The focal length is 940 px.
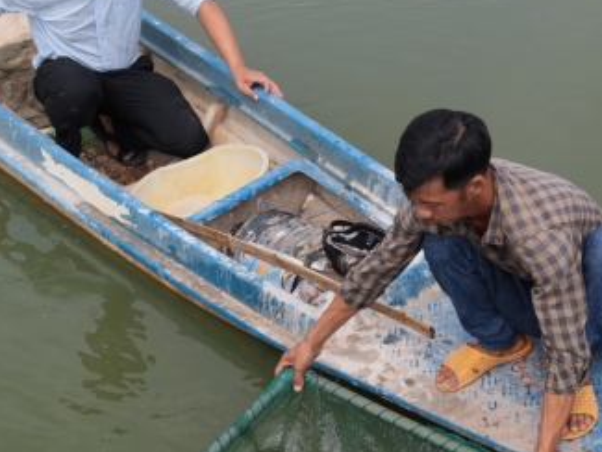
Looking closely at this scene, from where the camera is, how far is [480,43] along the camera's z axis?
5.98 metres

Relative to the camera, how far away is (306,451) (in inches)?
129

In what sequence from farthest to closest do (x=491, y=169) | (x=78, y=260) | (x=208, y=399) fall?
(x=78, y=260) → (x=208, y=399) → (x=491, y=169)

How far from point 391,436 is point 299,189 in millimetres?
1557

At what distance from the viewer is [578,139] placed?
202 inches

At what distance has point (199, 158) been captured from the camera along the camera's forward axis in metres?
4.51

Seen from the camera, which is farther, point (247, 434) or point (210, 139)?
point (210, 139)

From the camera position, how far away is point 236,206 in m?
4.18

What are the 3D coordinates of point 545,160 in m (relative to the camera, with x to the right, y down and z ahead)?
(1.30, -0.35, 5.00)

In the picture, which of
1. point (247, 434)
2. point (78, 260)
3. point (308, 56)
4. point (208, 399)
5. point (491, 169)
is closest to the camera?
point (491, 169)

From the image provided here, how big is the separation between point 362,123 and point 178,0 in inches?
53.7

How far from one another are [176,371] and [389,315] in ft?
3.26

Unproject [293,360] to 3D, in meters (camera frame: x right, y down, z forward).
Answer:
(-0.02, 0.45, 3.12)

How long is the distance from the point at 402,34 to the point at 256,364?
2973 mm

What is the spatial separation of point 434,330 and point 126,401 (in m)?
1.28

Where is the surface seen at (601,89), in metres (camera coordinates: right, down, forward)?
(1.76, -0.80, 5.51)

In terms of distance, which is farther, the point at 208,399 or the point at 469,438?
the point at 208,399

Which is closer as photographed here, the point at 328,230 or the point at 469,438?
the point at 469,438

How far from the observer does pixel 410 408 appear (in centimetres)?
327

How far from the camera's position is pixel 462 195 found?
98.3 inches

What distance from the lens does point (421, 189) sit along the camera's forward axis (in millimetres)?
2456

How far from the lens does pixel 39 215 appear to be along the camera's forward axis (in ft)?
15.4

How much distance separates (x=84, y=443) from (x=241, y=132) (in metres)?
1.84
